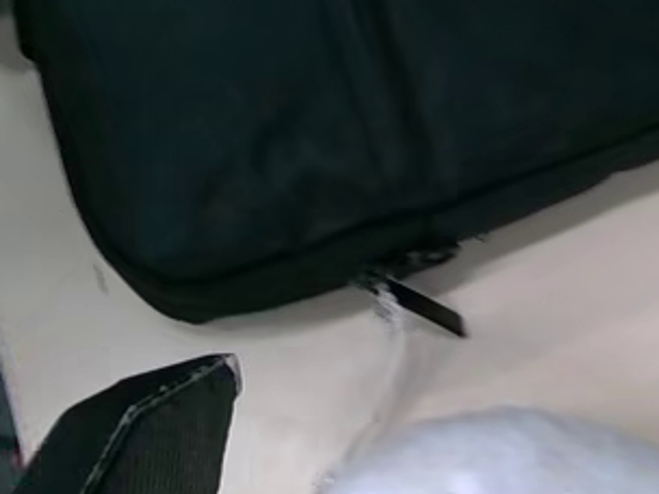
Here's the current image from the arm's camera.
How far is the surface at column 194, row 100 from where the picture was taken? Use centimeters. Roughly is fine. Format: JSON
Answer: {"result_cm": 23}
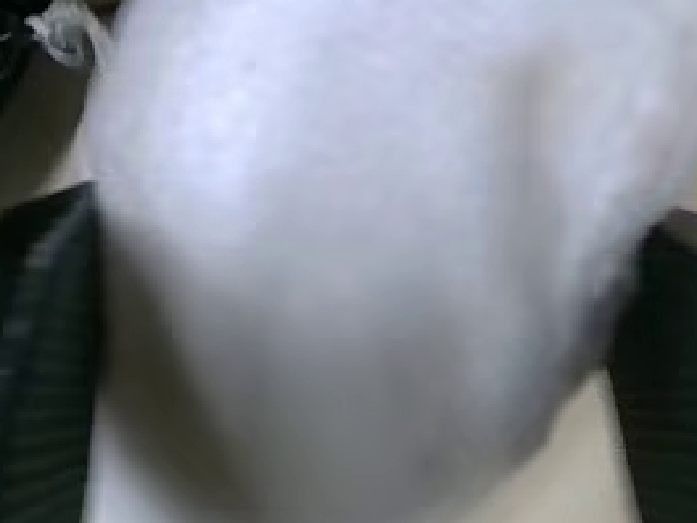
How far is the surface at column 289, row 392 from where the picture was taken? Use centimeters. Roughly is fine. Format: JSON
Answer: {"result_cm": 8}
